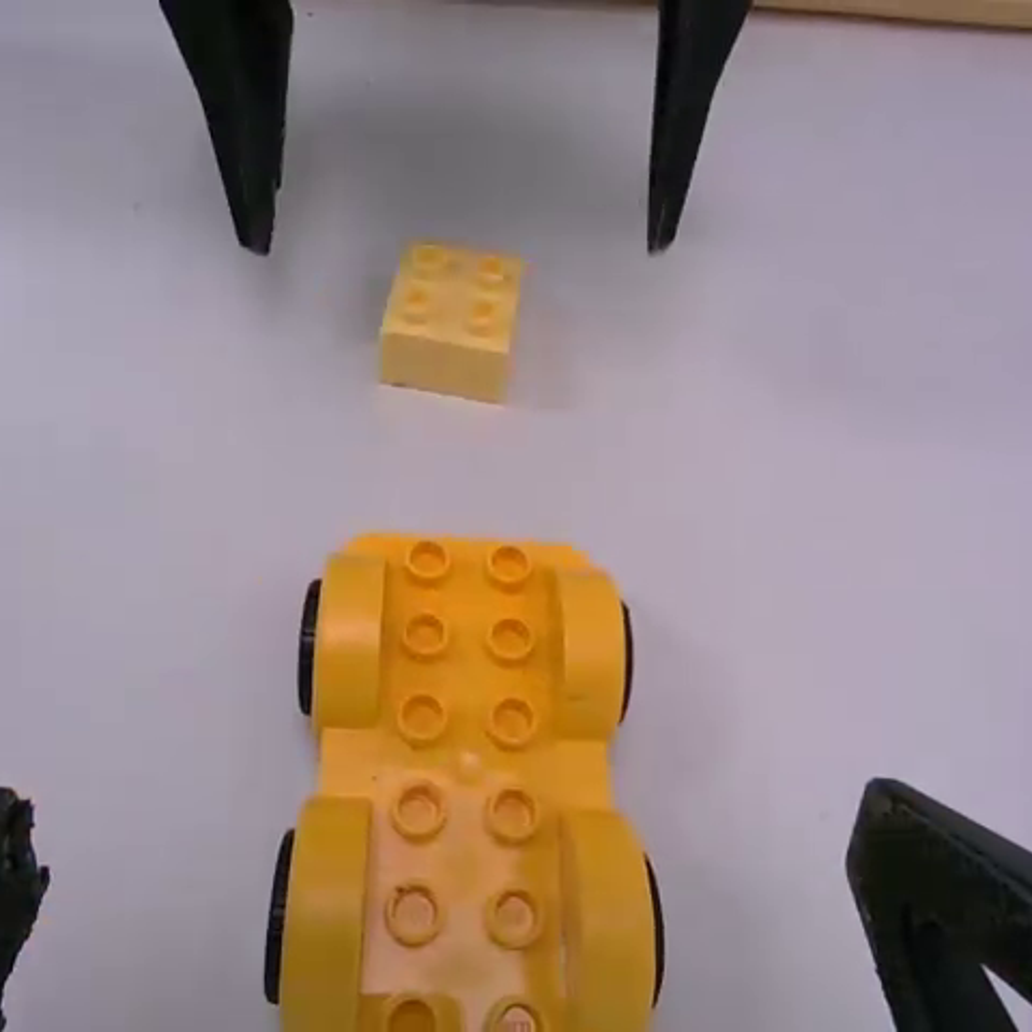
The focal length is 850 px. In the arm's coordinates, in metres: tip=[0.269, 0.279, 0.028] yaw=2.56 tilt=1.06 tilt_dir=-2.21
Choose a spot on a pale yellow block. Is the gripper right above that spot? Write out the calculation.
Pale yellow block: pixel (456, 299)
Spot straight below the gripper: (419, 907)
Offset right in the picture ≈ 0.008 m
Offset up in the picture ≈ 0.143 m
Picture right, in the arm's axes = (cos(yaw), sin(yaw)) = (cos(2.56), sin(2.56)) = (-0.836, 0.549)
Picture up, in the arm's axes = (-sin(yaw), cos(yaw)) = (-0.549, -0.836)
Move = offset right * picture right + offset up * picture up = 0.008 * (-0.836, 0.549) + 0.143 * (-0.549, -0.836) = (-0.085, -0.115) m
Goal = tip + move = (0.269, 0.279) + (-0.085, -0.115) = (0.184, 0.164) m
Length of the move = sqrt((-0.085)^2 + (-0.115)^2) = 0.143 m
Lined up (within 0.02 m)? 0.143 >= 0.02, so no
